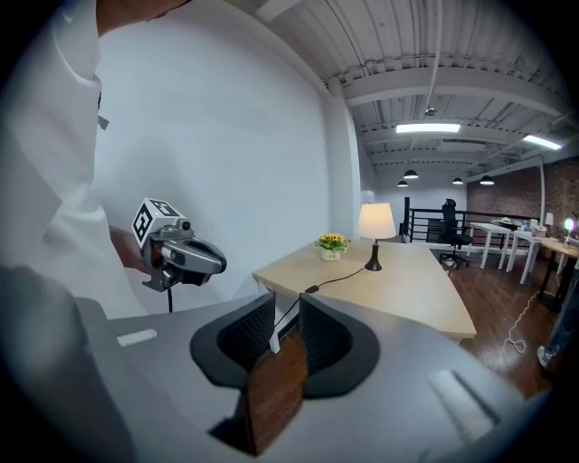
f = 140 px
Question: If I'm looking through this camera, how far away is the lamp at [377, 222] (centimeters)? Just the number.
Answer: 60.0

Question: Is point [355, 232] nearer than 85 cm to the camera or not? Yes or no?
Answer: No.

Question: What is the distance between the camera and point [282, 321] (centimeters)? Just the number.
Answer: 103.7

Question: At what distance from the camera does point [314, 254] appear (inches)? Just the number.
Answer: 39.3

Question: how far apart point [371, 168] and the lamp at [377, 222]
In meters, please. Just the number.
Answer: 5.724

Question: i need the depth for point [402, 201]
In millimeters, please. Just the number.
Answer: 5081

